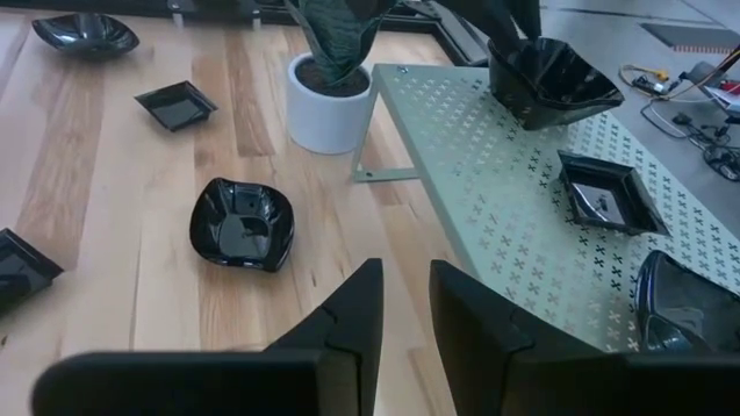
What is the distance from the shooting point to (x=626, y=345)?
191 mm

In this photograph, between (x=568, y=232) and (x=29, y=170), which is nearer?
(x=568, y=232)

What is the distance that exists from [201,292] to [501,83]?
11.60 inches

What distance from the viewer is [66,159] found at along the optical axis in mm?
355

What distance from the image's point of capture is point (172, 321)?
28.4 centimetres

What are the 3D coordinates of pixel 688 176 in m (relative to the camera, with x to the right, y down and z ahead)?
(1.719, -0.172, 2.014)

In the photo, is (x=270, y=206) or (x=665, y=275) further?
(x=270, y=206)

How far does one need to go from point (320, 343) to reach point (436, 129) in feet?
0.777

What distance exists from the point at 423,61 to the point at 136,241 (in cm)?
49.2

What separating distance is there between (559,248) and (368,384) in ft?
0.637

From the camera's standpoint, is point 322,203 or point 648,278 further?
point 322,203

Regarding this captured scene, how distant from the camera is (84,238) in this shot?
1.018 ft

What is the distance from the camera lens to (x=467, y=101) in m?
0.309

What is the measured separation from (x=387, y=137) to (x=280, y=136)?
13.0cm

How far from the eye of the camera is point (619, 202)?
0.259m

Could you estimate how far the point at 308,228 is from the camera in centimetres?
36.4

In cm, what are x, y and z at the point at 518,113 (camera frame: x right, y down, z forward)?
(11.9, -7.5, 30.1)

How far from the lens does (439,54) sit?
2.111 feet

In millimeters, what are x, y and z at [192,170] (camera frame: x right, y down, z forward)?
(-178, -38, 378)

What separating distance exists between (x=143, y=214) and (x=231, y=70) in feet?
0.812

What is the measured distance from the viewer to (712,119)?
7.925 feet

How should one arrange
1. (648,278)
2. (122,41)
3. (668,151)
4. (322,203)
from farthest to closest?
(668,151) > (122,41) > (322,203) > (648,278)

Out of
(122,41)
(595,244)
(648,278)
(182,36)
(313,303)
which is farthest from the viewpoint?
(182,36)
